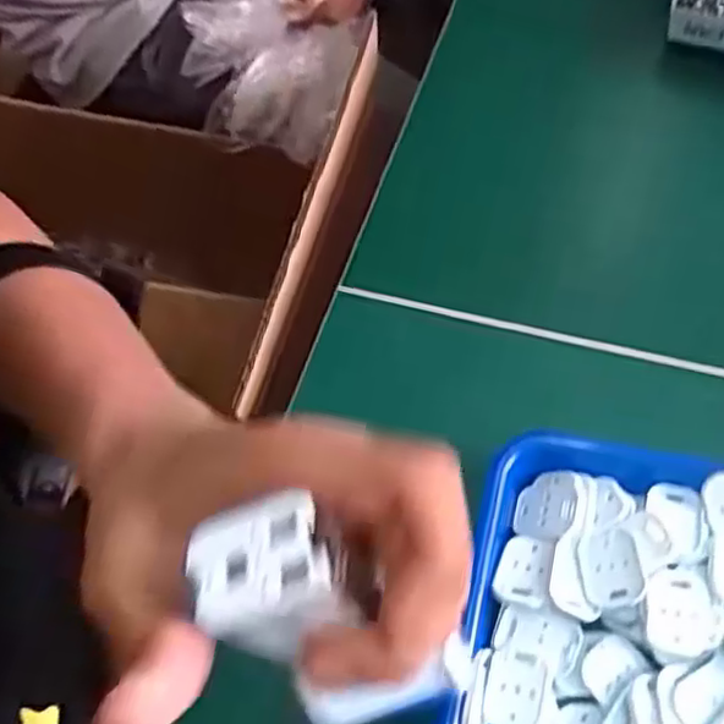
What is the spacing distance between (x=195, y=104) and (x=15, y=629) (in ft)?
1.97

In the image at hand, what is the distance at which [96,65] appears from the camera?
878mm

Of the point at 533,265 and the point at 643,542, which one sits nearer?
the point at 643,542

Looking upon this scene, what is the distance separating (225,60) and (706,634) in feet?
2.09

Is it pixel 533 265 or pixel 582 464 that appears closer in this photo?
pixel 582 464

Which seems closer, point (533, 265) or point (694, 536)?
point (694, 536)

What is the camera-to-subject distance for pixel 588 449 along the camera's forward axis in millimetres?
391

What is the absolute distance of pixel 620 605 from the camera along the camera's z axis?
350 millimetres

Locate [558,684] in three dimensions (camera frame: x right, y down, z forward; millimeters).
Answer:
(96, 155, 349)

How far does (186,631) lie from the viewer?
0.19 metres

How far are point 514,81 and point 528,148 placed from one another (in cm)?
6.9

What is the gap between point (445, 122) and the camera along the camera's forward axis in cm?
84.4

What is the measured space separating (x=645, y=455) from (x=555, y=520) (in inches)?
2.27

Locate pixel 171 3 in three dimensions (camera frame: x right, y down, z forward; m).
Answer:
(-0.172, -0.345, 0.845)

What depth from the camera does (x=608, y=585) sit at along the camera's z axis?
14.04 inches

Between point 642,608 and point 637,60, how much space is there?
50.7 centimetres

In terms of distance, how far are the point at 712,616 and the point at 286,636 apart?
0.23 m

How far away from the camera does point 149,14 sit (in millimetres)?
844

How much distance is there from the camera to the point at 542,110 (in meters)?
0.78

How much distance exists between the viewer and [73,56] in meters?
0.88

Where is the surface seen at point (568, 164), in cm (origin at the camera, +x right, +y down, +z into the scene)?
(21.8, -20.0, 79.1)
